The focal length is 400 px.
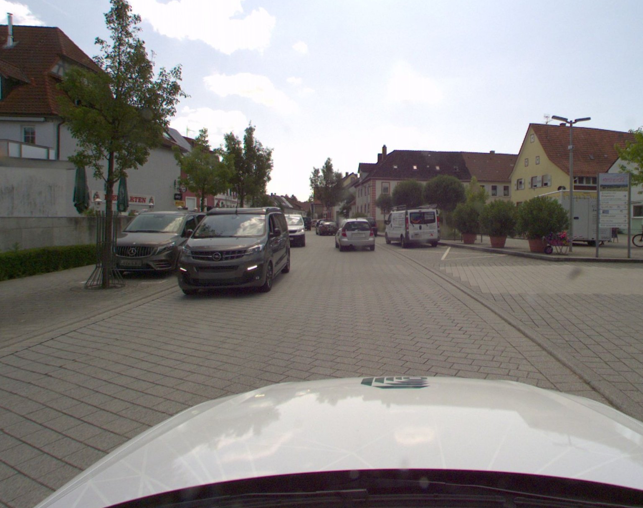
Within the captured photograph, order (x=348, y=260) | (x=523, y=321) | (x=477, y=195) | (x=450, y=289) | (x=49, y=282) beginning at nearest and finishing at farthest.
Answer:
(x=523, y=321)
(x=450, y=289)
(x=49, y=282)
(x=348, y=260)
(x=477, y=195)

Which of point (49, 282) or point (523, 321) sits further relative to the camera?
point (49, 282)

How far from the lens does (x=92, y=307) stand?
8625 millimetres

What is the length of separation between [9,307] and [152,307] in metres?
2.47

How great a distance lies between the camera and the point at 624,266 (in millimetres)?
10888

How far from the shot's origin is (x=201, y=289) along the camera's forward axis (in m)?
9.87

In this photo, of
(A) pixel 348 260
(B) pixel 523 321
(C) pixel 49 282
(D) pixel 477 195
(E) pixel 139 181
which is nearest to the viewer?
(B) pixel 523 321

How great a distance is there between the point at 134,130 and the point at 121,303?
411 centimetres

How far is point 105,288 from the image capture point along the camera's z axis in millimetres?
10669

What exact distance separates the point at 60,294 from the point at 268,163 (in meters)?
15.0

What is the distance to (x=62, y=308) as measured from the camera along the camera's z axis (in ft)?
27.8

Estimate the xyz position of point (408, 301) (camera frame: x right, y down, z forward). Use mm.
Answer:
(1728, 904, 7711)

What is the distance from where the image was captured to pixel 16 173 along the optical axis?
43.6 ft

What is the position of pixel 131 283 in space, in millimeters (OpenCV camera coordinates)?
(-4779, 715, 11592)

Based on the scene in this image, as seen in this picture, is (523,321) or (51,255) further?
(51,255)

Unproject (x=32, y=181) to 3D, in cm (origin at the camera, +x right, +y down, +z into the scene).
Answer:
(-860, -226, 1390)

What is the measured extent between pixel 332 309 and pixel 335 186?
52.1 m

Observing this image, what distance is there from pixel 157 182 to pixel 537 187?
38.9 m

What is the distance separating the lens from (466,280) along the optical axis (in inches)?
380

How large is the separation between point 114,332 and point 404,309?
4.53 m

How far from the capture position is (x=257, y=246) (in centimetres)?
952

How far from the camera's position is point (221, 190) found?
1731cm

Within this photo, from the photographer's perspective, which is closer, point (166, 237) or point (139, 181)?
point (166, 237)
